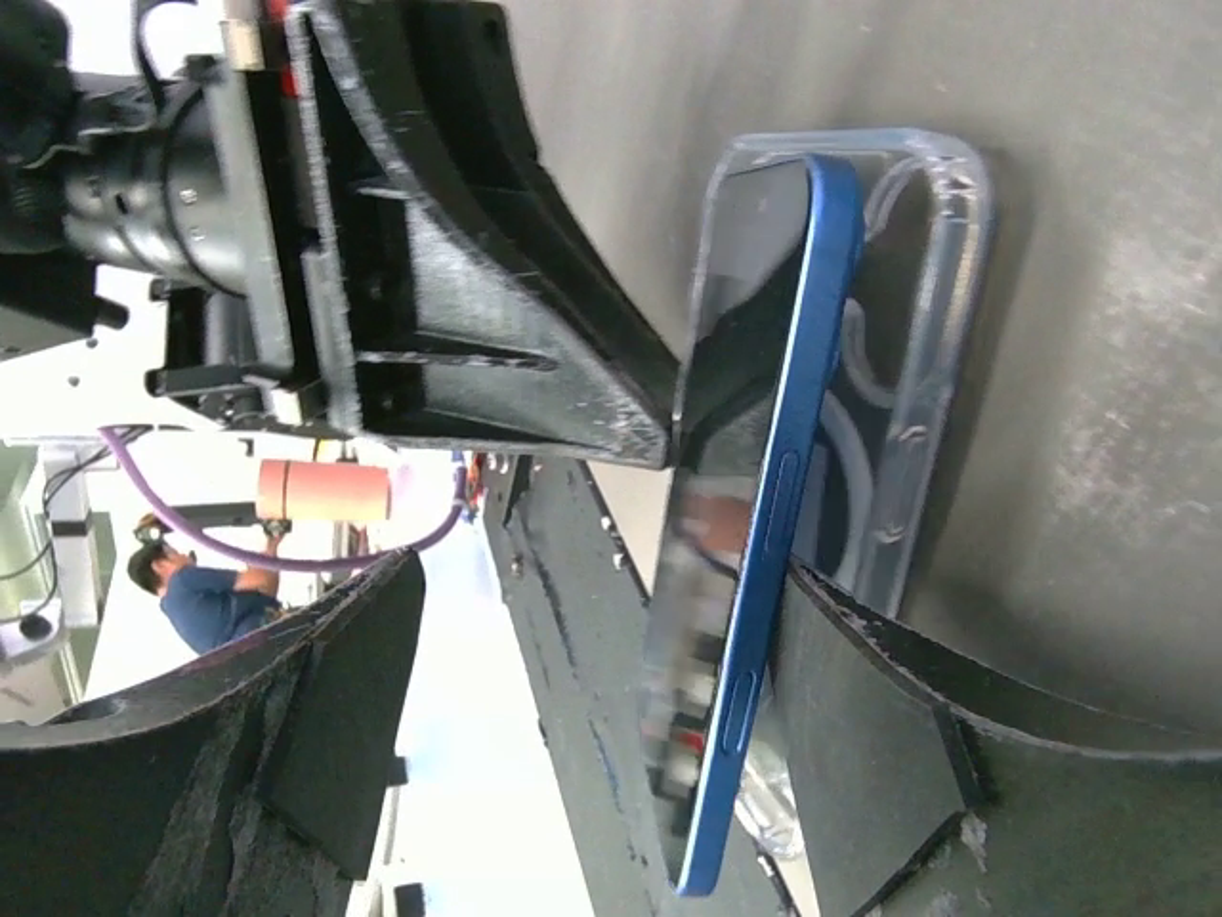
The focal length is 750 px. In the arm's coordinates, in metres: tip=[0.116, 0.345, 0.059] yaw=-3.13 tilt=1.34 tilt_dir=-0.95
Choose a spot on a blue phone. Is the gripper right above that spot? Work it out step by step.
Blue phone: pixel (787, 230)
Where the gripper would land: (676, 564)
Offset right in the image: about 0.036 m
Offset up in the image: about 0.060 m
Image right, in the arm's axes = (cos(yaw), sin(yaw)) = (cos(-3.13), sin(-3.13)) = (-1.000, -0.012)
Image up, in the arm's axes = (-sin(yaw), cos(yaw)) = (0.012, -1.000)
Move = offset right * image right + offset up * image up = 0.036 * (-1.000, -0.012) + 0.060 * (0.012, -1.000) = (-0.035, -0.060) m
New position = tip + move = (0.116, 0.345) + (-0.035, -0.060) = (0.081, 0.285) m
Distance to move = sqrt((-0.035)^2 + (-0.060)^2) = 0.069 m
Lined up (within 0.02 m)? 0.069 >= 0.02, so no
